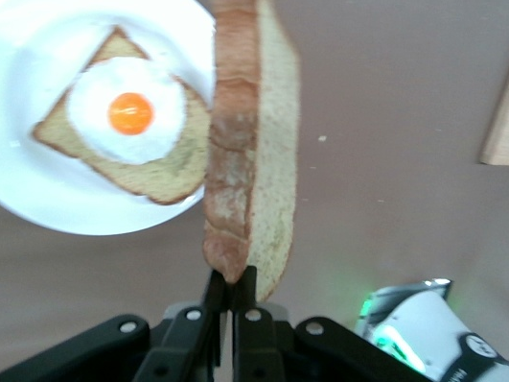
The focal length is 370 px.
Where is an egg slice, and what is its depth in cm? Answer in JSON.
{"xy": [131, 128], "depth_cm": 30.9}
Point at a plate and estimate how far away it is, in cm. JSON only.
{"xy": [9, 45], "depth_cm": 26.9}
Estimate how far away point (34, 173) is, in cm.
30.8
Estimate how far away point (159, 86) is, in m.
0.310
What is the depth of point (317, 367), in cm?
10.4
